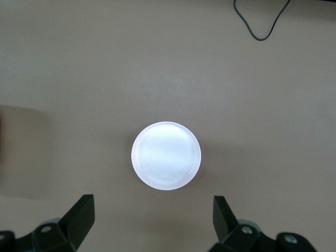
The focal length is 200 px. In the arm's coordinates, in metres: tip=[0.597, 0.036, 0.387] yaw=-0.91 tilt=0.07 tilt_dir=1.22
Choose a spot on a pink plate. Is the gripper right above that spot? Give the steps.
Pink plate: at (165, 155)
Spot straight below the gripper: (169, 141)
Gap right in the picture ~ -0.011 m
Gap up in the picture ~ -0.039 m
Picture right, in the arm's axes = (cos(yaw), sin(yaw)) = (cos(-0.91), sin(-0.91)) = (0.614, -0.790)
Picture up, in the arm's axes = (-sin(yaw), cos(yaw)) = (0.790, 0.614)
Move = gap right * picture right + gap up * picture up = -0.011 * (0.614, -0.790) + (-0.039) * (0.790, 0.614) = (-0.038, -0.015) m
Goal = tip + move = (0.597, 0.036) + (-0.038, -0.015) = (0.559, 0.021) m
Length of the move = sqrt((-0.038)**2 + (-0.015)**2) = 0.041 m
Lined up (within 0.02 m)? 0.041 >= 0.02, so no
